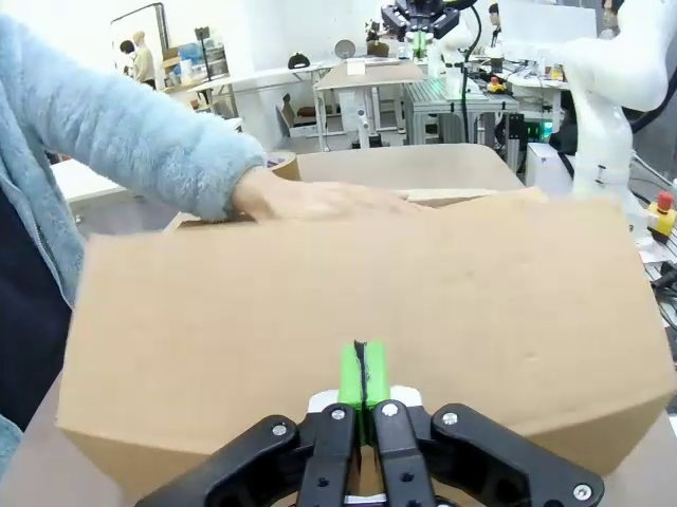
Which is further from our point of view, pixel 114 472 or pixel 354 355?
pixel 114 472

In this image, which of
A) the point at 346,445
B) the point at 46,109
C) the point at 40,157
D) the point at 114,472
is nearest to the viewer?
the point at 346,445

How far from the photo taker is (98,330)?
0.186 meters

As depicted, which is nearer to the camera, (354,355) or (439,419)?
(439,419)

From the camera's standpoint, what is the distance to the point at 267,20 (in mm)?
3319

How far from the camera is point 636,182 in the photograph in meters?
2.593

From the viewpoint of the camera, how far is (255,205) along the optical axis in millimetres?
332

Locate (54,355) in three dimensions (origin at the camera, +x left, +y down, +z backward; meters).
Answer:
(0.334, 0.115, -0.357)

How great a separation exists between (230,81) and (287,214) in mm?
3195

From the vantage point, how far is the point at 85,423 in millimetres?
155

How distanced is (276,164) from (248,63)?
335.2cm

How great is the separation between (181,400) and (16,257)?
0.344 metres

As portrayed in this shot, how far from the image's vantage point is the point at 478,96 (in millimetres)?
1905

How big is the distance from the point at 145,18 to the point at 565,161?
452.4cm

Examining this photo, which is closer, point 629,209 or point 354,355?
point 354,355

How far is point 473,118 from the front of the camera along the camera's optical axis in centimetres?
194.8

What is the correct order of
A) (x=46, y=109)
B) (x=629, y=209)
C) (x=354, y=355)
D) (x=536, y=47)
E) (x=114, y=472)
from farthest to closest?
(x=536, y=47) → (x=629, y=209) → (x=46, y=109) → (x=114, y=472) → (x=354, y=355)

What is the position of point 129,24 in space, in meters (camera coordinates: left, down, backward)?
(2.471, -2.802, -3.502)

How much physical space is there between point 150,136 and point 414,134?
1.946 meters

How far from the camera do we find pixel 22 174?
325 mm

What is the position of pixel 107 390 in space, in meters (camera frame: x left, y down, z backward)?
(0.116, 0.067, -0.163)

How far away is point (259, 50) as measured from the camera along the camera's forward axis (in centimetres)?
338.1

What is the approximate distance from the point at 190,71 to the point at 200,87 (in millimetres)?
1015
